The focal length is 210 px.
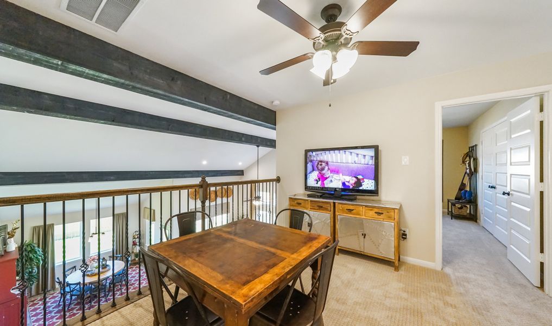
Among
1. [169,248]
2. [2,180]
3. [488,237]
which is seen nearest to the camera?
[169,248]

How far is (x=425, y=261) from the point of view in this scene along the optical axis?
2.69 m

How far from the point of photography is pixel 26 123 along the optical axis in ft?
11.9

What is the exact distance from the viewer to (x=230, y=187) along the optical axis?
929 cm

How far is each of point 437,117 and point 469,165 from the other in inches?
146

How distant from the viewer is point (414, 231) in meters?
2.79

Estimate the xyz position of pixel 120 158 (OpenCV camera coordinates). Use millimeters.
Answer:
(-4183, -124, 5523)

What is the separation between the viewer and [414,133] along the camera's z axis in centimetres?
280

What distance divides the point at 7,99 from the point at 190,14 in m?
3.08

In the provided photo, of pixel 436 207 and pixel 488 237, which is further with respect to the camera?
pixel 488 237

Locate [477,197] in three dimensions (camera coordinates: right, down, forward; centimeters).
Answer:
(475, 81, 486)

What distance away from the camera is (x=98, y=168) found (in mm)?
5586

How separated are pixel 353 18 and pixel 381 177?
2359 millimetres

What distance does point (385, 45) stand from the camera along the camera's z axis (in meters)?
1.48

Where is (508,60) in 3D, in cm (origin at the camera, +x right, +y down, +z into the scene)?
(257, -114, 227)

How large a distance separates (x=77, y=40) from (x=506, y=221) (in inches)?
228

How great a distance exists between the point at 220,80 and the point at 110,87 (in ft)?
5.33

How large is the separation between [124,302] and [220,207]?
746cm

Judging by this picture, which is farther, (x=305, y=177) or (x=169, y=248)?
(x=305, y=177)

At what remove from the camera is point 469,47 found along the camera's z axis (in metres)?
2.04

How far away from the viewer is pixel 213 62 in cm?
230

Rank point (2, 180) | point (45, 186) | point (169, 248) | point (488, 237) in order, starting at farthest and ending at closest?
point (45, 186), point (2, 180), point (488, 237), point (169, 248)

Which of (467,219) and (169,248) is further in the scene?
(467,219)
